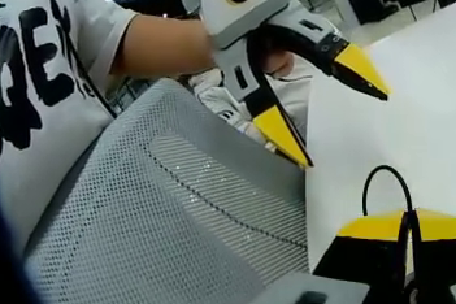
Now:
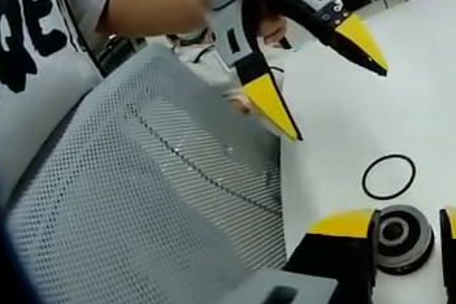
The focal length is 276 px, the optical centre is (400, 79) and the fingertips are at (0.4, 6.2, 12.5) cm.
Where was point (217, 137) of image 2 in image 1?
[235, 171]
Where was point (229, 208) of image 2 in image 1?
[252, 244]
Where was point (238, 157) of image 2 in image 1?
[258, 191]
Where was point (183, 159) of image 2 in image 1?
[201, 196]
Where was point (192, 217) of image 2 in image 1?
[215, 255]
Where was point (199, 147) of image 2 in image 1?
[217, 182]
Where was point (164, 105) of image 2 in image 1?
[179, 143]
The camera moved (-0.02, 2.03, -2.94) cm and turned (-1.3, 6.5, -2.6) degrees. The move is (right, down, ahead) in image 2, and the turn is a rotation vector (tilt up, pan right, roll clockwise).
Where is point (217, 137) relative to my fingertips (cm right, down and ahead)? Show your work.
Same point in image 1: (235, 171)
Lens distortion: too large to triangulate
Depth ≈ 22.7 cm
Right of the camera ≈ -18.3 cm
Down from the camera ≈ 5.7 cm
Offset = (right, down, depth) - fingertips = (-18.3, 5.7, 22.7) - (0.4, 6.2, 12.5) = (-18.7, -0.5, 10.2) cm
Between the fingers? no
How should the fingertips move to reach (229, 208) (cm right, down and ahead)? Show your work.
Same point in image 1: (252, 244)
Lens distortion: too large to triangulate
Depth ≈ 18.4 cm
Right of the camera ≈ -14.7 cm
Down from the camera ≈ 11.0 cm
Offset = (right, down, depth) - fingertips = (-14.7, 11.0, 18.4) - (0.4, 6.2, 12.5) = (-15.1, 4.8, 5.9) cm
Between the fingers? no
